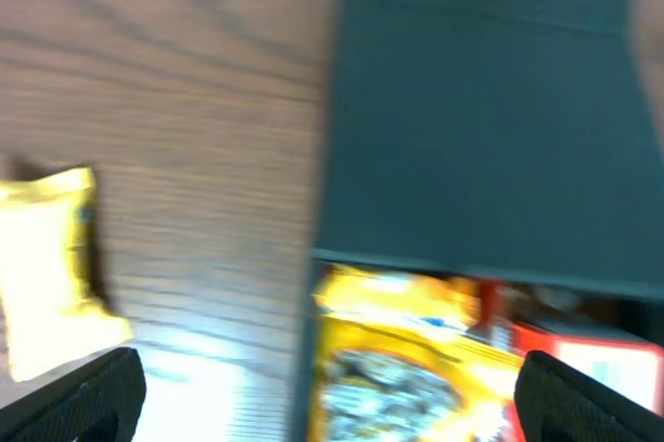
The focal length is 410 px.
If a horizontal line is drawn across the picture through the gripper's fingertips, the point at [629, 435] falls below it.
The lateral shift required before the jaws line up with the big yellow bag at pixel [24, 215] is 17 cm left.
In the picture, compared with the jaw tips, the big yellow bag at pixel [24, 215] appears higher.
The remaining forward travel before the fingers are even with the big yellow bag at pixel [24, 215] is 14 cm.
